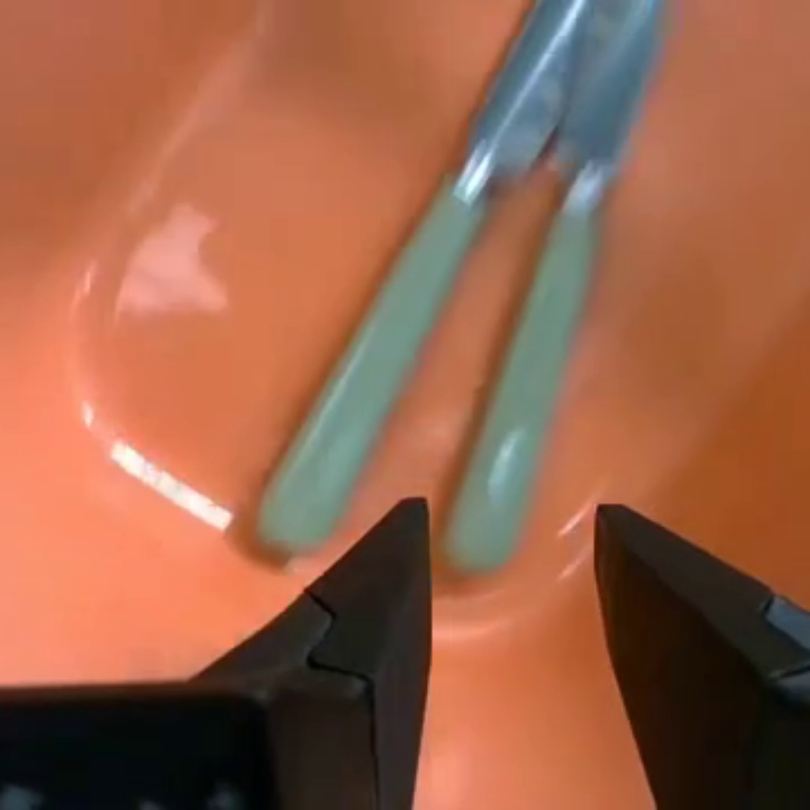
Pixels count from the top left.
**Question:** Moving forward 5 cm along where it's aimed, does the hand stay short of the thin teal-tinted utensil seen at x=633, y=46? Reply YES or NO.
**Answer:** YES

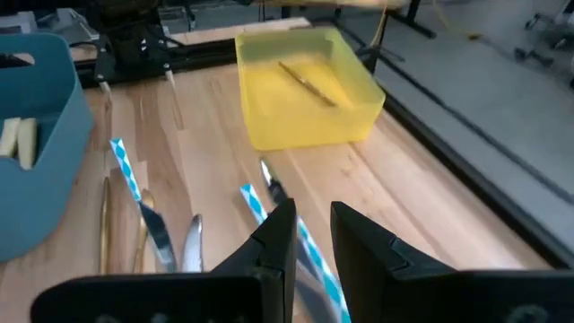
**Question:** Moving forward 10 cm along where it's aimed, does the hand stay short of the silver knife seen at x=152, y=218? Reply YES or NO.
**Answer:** YES

